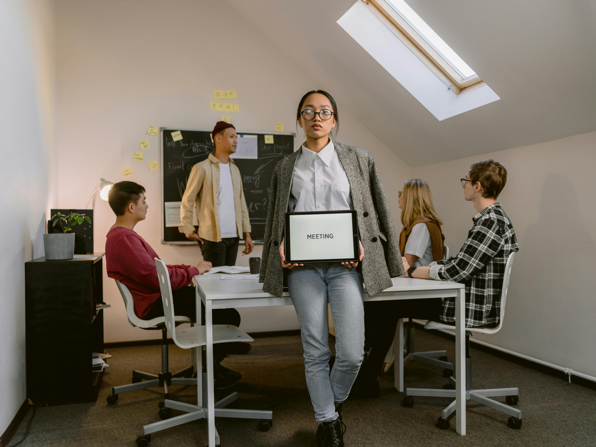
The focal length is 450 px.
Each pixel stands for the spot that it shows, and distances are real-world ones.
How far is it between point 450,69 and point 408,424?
2.48 meters

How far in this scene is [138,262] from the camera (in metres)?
2.36

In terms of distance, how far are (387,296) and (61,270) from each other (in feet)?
5.72

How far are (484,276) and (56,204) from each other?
3085 mm

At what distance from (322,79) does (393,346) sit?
2.45m

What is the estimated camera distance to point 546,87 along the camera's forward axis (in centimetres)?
254

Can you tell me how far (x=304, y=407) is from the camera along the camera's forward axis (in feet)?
7.80

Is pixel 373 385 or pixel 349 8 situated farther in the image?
pixel 349 8

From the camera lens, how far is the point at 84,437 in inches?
81.5

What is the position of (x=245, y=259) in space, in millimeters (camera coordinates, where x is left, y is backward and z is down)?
(476, -4027, 321)

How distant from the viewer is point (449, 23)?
264cm

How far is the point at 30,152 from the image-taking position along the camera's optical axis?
2.61 m

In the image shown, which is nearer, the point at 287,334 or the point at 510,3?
the point at 510,3

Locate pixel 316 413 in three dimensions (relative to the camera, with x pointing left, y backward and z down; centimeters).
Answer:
(-7, -176, 75)

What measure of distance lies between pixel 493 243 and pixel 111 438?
6.61ft

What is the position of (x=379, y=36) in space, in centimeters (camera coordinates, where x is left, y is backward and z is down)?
(-61, -334, -140)

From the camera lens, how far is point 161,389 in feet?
8.92

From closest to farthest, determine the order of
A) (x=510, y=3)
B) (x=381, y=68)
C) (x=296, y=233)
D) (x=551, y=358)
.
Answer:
1. (x=296, y=233)
2. (x=510, y=3)
3. (x=551, y=358)
4. (x=381, y=68)

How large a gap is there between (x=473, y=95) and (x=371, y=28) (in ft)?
2.97

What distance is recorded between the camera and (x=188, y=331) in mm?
2225

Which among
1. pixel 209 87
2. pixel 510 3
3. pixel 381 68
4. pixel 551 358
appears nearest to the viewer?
pixel 510 3

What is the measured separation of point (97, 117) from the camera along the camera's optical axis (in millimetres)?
3700

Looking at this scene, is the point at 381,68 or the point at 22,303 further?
the point at 381,68
